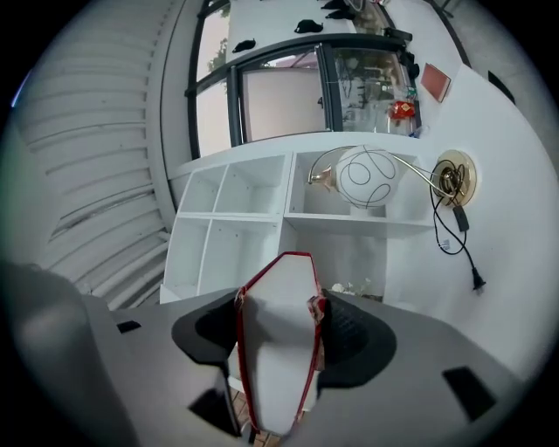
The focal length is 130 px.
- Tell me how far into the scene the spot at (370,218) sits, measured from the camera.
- The camera is 13.6 in from the spot at (370,218).
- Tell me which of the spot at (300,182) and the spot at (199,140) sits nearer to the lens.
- The spot at (300,182) is closer.
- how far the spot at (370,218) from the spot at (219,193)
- Roughly 24.7 in in a straight line.
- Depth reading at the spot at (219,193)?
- The camera is 23.5 in from the spot at (219,193).
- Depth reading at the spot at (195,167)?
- I'd say 40.7 in.
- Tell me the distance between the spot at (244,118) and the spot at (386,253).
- Best guess: 62.0 in.
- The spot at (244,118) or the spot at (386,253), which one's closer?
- It looks like the spot at (386,253) is nearer.
